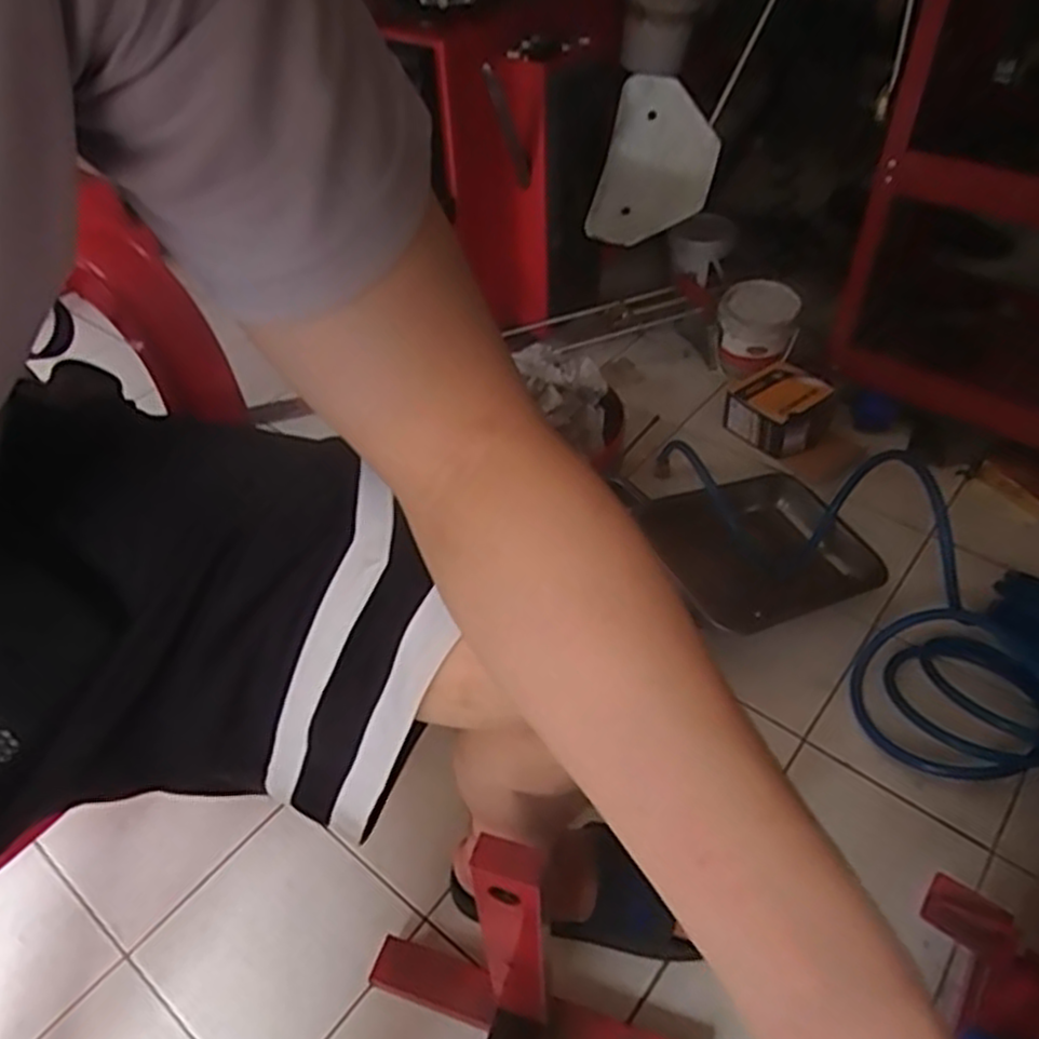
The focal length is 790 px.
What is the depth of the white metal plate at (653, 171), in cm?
115.5
